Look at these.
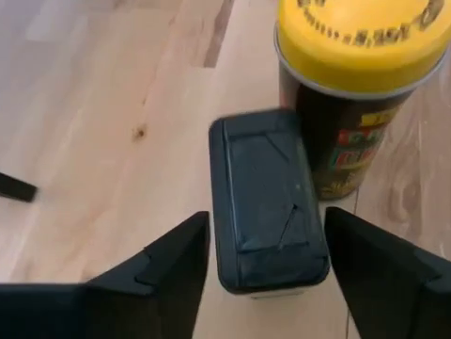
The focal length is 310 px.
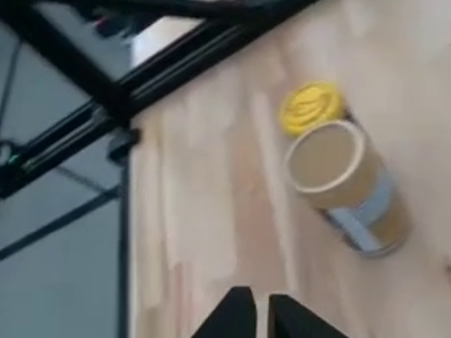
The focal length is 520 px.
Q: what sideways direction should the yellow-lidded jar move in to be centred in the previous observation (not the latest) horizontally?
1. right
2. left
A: 2
